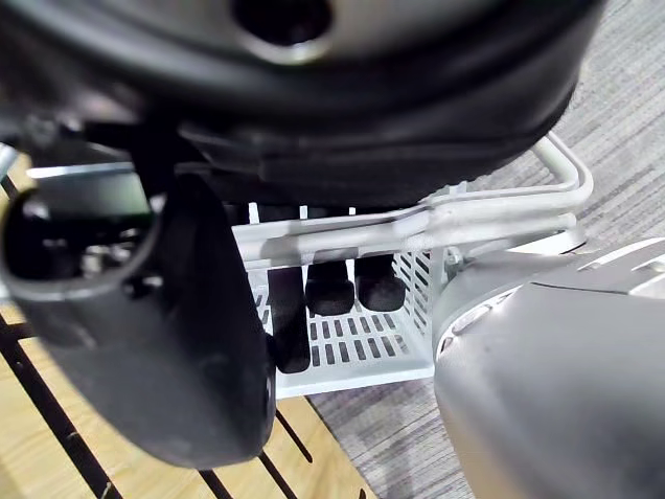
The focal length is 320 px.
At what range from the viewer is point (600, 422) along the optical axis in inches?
3.02

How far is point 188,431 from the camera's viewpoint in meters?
0.06

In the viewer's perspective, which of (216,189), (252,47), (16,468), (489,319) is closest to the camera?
(252,47)

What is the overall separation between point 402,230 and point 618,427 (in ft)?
0.23

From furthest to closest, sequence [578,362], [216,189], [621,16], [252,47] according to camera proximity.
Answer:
[621,16] > [578,362] > [216,189] > [252,47]

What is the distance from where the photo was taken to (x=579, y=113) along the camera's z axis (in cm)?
56.1

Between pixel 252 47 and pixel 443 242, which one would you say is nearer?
pixel 252 47

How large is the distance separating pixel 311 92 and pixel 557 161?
0.349 ft

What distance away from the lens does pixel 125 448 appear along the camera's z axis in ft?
0.83

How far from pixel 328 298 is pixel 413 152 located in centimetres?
7.1

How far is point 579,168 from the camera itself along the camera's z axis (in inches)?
4.13

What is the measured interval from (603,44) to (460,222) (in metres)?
0.72

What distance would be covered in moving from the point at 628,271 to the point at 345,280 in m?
0.09

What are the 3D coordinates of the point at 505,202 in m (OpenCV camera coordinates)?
(0.050, -0.014, 0.091)

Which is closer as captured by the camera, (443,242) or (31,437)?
(443,242)

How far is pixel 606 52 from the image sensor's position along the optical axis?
0.54 metres

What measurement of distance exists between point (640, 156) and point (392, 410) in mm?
655

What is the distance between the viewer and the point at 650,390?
0.07 m

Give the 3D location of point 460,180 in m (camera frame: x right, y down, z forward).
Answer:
(0.028, -0.015, 0.068)

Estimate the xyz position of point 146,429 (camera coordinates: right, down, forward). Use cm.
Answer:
(-3.5, 3.4, 5.9)

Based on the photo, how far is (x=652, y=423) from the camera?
68 millimetres

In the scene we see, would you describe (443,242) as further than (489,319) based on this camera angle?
No

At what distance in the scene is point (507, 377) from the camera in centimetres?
10.5
